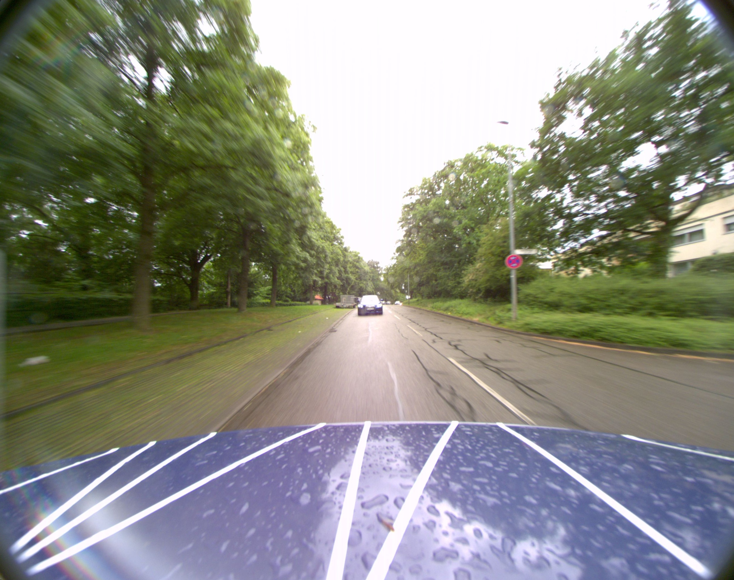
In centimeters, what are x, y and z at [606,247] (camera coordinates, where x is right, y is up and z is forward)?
(1180, 224, 1275)

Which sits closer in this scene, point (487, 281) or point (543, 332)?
point (543, 332)

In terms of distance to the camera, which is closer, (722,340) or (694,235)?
(722,340)

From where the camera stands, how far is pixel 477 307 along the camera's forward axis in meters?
16.1

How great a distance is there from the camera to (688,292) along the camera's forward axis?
7813 millimetres

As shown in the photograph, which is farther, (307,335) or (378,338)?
(307,335)

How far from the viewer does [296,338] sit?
31.5 ft

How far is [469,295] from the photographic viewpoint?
20.2 meters

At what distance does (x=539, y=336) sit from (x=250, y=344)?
32.0 feet

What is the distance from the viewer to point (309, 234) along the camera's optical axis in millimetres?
13197

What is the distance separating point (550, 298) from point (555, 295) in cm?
21

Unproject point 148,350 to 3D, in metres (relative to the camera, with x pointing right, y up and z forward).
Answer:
(-5.38, -1.41, 6.29)

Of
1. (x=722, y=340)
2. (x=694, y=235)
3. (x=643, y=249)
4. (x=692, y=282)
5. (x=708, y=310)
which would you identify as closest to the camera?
(x=722, y=340)

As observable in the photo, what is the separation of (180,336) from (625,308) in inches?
561

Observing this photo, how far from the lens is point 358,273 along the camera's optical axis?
72279mm

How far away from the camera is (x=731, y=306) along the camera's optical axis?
7.45m

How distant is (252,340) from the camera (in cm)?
908

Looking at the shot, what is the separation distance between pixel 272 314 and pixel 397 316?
822 centimetres

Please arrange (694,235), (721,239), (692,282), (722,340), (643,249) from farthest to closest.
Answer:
(694,235)
(721,239)
(643,249)
(692,282)
(722,340)

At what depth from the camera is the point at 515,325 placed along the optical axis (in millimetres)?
10408

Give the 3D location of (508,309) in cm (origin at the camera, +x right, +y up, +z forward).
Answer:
(711, -86, 1312)

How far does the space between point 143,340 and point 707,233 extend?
36.6 metres

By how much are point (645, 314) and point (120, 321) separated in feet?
63.4
